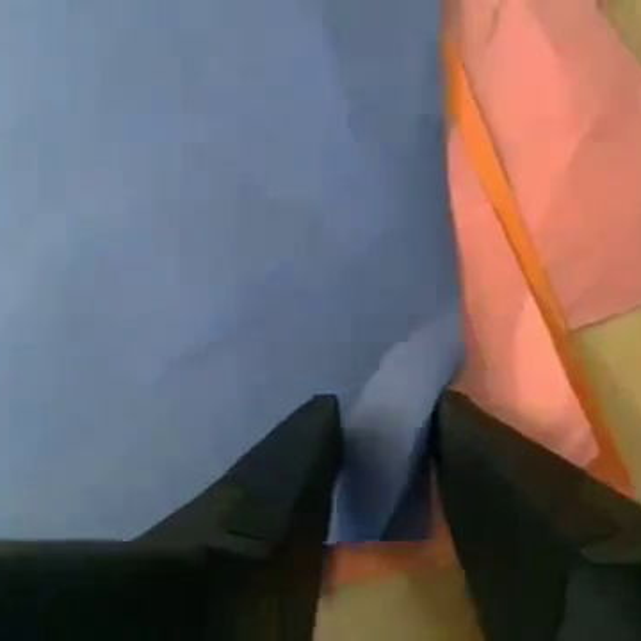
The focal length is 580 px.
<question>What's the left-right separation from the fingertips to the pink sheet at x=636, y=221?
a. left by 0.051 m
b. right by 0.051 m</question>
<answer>b</answer>
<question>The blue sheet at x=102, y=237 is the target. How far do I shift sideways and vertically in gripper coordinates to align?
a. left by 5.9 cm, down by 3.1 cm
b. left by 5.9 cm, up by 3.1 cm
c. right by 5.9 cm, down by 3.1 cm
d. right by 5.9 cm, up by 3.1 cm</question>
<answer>b</answer>
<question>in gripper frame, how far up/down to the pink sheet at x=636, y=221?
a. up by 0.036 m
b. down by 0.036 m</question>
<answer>a</answer>
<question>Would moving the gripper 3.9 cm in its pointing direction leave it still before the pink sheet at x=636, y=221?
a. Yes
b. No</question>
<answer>b</answer>
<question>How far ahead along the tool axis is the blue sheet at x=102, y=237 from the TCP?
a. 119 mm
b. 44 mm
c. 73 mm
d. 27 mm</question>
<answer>d</answer>
